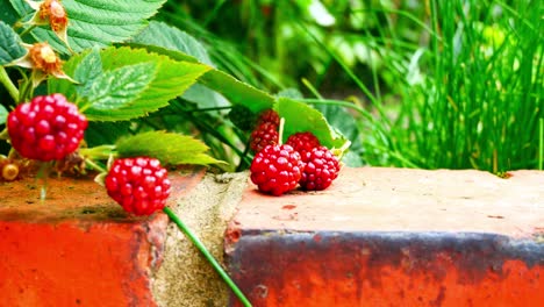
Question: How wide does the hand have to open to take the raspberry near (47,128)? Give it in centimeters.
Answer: Something like 2.0 cm.

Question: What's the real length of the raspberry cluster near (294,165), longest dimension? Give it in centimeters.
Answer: It measures roughly 2.7 cm.

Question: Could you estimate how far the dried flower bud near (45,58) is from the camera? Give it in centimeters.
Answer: It's roughly 32.4 cm from the lens.

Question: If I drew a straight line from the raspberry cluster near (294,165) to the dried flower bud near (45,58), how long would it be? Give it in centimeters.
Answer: Roughly 8.6 cm in a straight line.

